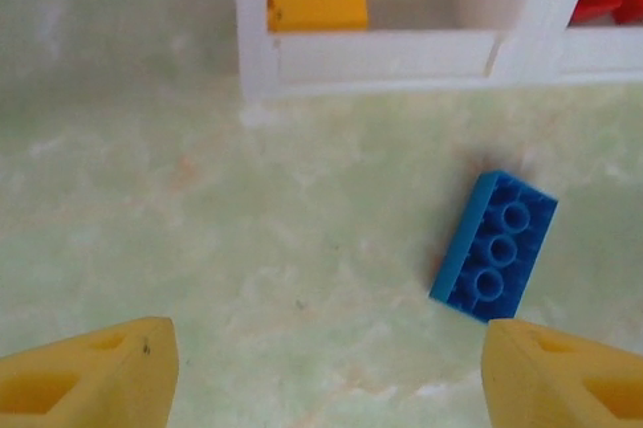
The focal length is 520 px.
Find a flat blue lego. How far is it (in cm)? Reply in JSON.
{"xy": [495, 247], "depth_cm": 23.4}
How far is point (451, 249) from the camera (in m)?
0.24
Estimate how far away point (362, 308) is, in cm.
23.6
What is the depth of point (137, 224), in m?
0.22
